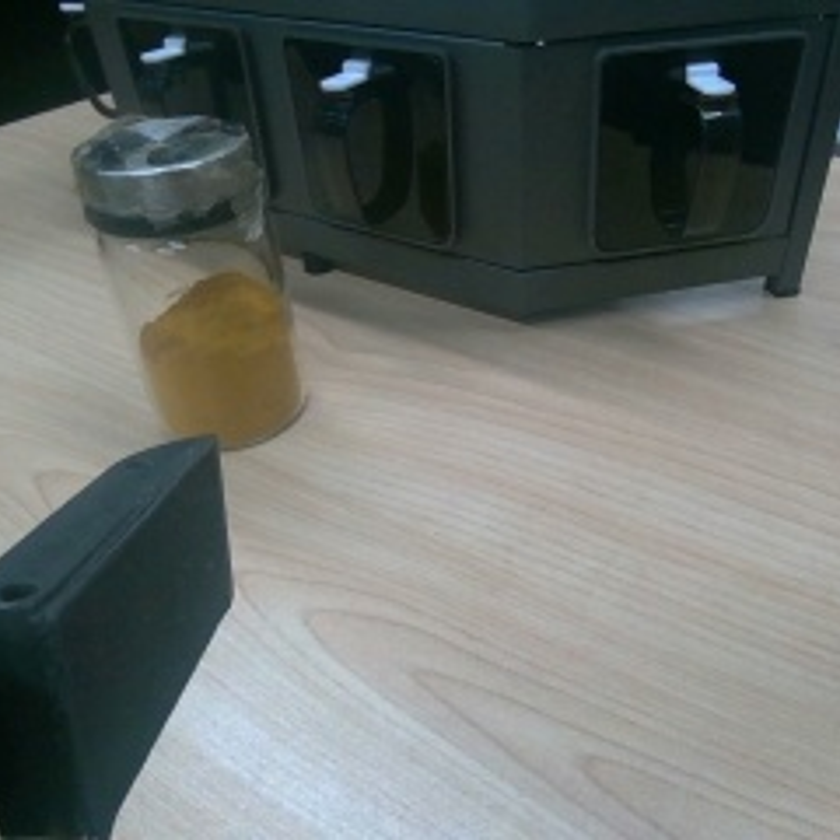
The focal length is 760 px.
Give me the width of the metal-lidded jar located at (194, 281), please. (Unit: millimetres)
About 54 mm.
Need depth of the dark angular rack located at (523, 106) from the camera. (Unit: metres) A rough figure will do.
About 0.28 m.
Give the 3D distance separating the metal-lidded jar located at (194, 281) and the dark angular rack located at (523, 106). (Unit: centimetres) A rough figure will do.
About 14 cm.
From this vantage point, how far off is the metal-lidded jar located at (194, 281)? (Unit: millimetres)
About 248 mm.
